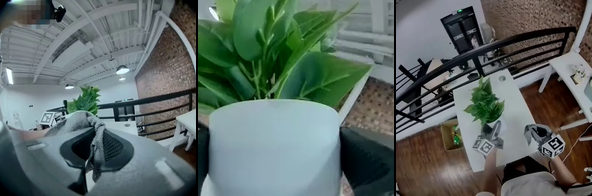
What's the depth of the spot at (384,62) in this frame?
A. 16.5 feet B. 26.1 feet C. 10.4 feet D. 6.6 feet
D. 6.6 feet
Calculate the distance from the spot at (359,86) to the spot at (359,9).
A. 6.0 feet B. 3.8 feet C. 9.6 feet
B. 3.8 feet
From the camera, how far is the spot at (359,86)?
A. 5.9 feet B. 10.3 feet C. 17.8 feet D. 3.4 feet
A. 5.9 feet
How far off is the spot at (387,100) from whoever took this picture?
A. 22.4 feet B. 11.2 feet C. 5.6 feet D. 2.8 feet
C. 5.6 feet
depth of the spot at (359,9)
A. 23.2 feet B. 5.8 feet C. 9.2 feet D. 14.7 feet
B. 5.8 feet
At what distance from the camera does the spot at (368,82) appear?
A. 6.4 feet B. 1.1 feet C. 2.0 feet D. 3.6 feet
A. 6.4 feet
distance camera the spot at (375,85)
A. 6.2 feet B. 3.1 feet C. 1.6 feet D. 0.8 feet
A. 6.2 feet
